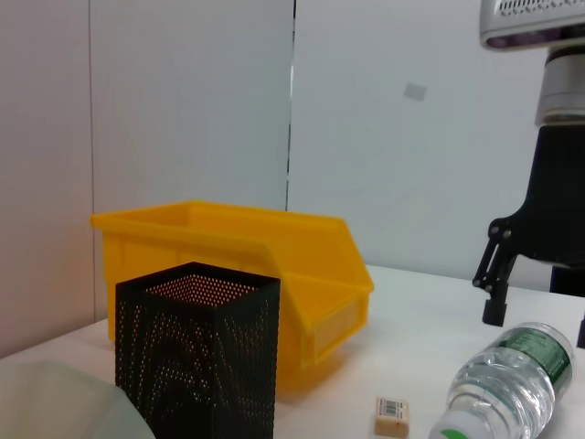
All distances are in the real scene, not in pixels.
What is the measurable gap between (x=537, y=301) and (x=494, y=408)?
42.3 cm

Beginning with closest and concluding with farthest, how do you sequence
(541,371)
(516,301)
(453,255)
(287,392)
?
(541,371) → (287,392) → (516,301) → (453,255)

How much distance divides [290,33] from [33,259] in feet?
1.804

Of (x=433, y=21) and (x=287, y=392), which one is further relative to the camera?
(x=433, y=21)

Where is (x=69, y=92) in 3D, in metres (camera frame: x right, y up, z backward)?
(-0.202, 0.121, -0.523)

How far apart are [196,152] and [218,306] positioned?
441 millimetres

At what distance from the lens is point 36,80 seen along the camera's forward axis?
0.492 metres

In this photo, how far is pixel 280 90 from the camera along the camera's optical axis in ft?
2.863

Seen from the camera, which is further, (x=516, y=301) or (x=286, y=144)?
(x=286, y=144)

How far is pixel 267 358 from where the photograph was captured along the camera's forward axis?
0.343 m

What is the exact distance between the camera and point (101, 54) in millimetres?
554

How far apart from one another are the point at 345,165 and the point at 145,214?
41.6cm

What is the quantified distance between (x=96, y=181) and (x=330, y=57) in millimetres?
451

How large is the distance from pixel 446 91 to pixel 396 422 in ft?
1.803

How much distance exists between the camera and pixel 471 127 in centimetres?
79.0

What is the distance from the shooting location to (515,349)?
38.8 cm

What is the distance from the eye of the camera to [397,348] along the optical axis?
53.4 cm

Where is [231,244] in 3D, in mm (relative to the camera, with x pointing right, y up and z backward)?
(-41, -17, -421)

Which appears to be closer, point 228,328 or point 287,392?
point 228,328

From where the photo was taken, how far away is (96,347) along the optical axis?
516 mm

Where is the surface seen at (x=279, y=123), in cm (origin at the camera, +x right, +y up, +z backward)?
(-1.1, 15.7, -88.2)

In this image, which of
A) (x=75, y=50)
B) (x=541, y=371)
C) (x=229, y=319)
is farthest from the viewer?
(x=75, y=50)

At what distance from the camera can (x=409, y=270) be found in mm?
859
